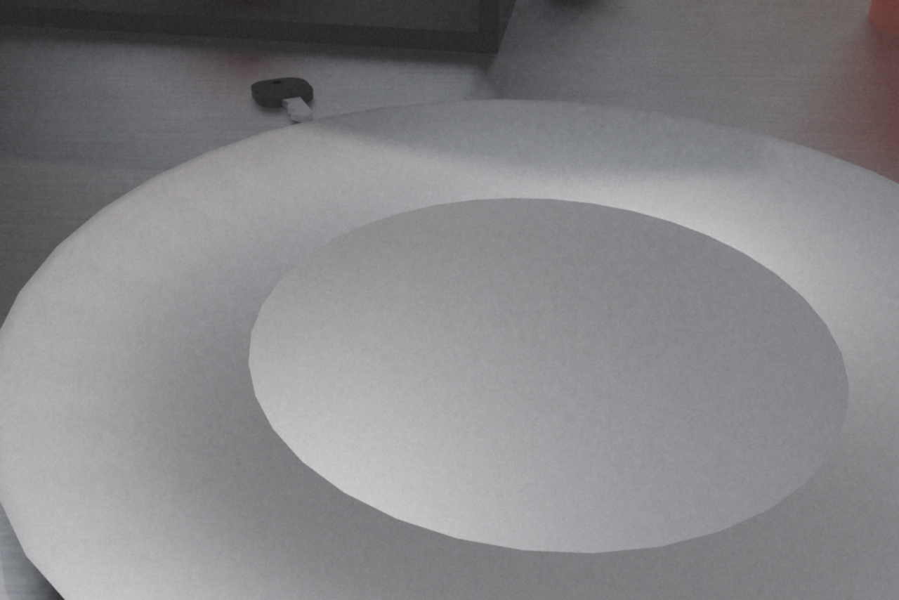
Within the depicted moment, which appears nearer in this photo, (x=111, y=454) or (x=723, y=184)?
(x=111, y=454)

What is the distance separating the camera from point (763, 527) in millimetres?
166

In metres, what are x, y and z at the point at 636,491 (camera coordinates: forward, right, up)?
(0.176, 0.036, -0.037)

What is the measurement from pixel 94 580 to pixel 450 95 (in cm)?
26.5

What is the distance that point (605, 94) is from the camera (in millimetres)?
370

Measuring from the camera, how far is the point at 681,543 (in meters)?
0.16

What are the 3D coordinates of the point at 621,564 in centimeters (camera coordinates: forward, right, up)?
(15.9, 3.0, -4.6)

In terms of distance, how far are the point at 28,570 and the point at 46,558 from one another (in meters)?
0.02

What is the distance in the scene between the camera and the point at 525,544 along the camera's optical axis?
0.16 meters

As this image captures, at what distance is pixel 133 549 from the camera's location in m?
0.15

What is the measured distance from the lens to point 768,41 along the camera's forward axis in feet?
1.42

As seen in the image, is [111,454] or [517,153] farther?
[517,153]

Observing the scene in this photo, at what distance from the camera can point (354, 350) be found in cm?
21.3

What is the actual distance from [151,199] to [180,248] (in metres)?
0.02

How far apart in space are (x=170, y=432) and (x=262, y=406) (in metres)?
0.02

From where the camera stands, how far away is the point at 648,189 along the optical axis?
280 mm

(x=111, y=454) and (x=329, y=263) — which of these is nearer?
(x=111, y=454)
